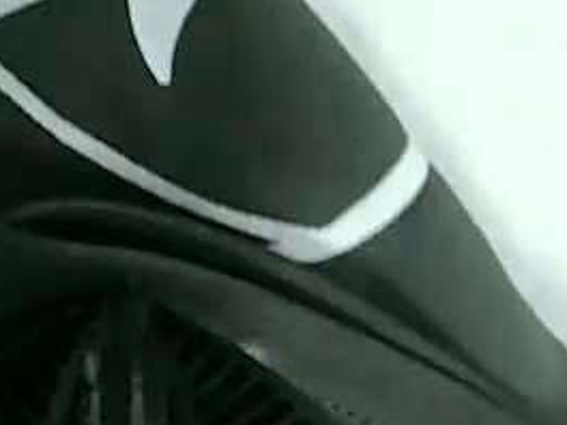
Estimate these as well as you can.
**Question:** Tell me how far into the scene pixel (160, 295) sits, measured from the camera. In inches, please. Round it.
**Answer:** ~5 in

**Question:** Depth of pixel (149, 35) from the viewer? In inches, please. Round it.
**Answer:** ~5 in

**Question:** How much distance separates the camera from pixel (263, 162)? In inches, please. Round it.
**Answer:** ~5 in

**Question:** I'm wondering how far pixel (20, 196) is from pixel (160, 295). In inches, please. Round it.
**Answer:** ~1 in

**Question:** Can you tell me whether pixel (18, 370) or pixel (366, 28) is closer to the camera?
**Answer:** Pixel (18, 370)

**Question:** quick q: pixel (20, 196) under 10 in from the cam?
**Answer:** Yes

**Question:** What distance separates pixel (400, 256) from pixel (149, 35)? In inches, please. Round it.
**Answer:** ~2 in

**Question:** What's the distance from my viewpoint to pixel (400, 256)? In inches, please. Round it.
**Answer:** ~5 in

